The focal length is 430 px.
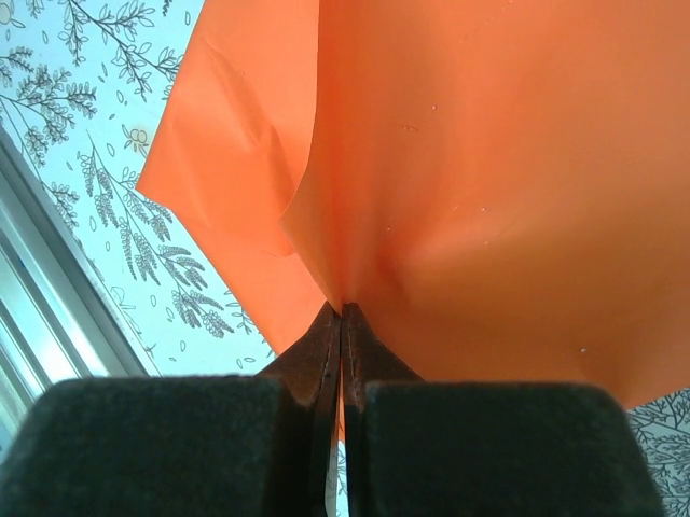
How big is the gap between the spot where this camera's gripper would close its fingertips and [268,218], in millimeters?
44

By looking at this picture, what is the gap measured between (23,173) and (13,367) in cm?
11.0

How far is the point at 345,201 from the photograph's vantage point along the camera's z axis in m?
0.148

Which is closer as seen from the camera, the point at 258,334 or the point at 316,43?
the point at 316,43

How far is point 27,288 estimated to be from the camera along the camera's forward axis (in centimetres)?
22.3

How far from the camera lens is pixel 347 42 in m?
0.143

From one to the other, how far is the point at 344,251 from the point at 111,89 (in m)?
0.130

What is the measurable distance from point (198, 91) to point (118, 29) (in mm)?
63

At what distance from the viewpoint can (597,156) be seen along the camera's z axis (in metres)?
0.125

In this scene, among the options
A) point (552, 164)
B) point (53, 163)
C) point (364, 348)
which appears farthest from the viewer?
point (53, 163)

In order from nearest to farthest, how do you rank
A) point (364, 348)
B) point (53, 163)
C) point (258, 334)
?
1. point (364, 348)
2. point (258, 334)
3. point (53, 163)

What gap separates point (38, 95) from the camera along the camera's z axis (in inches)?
7.83

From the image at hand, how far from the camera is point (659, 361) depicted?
129 millimetres

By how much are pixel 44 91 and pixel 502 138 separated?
0.206 metres

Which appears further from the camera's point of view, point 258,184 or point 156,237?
point 156,237

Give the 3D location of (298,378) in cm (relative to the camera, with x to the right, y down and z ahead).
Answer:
(-0.9, 2.3, 8.1)

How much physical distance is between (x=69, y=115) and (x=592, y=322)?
232 mm

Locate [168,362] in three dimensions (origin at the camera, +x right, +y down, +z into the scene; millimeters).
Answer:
(-83, 49, 196)

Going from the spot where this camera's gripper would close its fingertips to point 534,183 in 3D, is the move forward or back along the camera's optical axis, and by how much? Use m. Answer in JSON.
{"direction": "back", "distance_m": 0.018}

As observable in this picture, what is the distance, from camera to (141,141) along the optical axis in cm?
18.3

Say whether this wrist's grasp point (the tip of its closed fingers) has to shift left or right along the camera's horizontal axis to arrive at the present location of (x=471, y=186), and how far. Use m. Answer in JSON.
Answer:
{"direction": "right", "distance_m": 0.043}

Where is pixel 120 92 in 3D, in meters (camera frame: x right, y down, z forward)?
(-0.099, -0.072, 0.183)

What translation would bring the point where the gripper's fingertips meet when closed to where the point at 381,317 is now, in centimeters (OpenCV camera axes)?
(1.4, 0.2, 0.2)

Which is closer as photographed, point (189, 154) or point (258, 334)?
point (189, 154)

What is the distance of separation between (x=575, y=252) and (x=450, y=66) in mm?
71

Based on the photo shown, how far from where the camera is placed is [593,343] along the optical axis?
0.440ft

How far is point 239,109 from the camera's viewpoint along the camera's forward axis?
0.500ft
